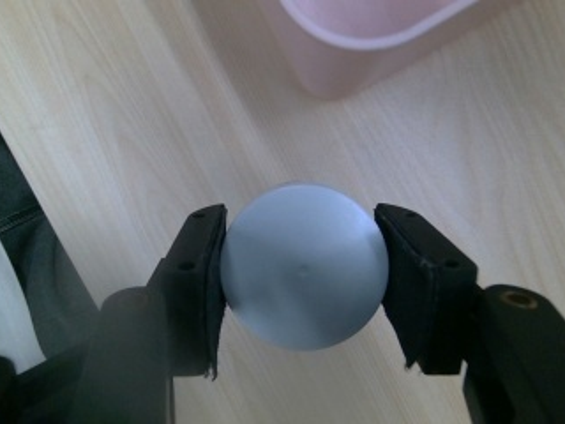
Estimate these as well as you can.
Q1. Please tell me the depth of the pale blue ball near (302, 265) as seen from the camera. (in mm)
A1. 89mm.

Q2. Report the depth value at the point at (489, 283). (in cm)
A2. 23.6cm.

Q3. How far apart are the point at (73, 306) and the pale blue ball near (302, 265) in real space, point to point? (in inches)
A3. 12.0in.

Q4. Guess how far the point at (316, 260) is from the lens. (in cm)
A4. 8.9cm.

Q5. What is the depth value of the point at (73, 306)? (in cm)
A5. 32.0cm.

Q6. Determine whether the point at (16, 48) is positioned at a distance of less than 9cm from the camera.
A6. Nope.

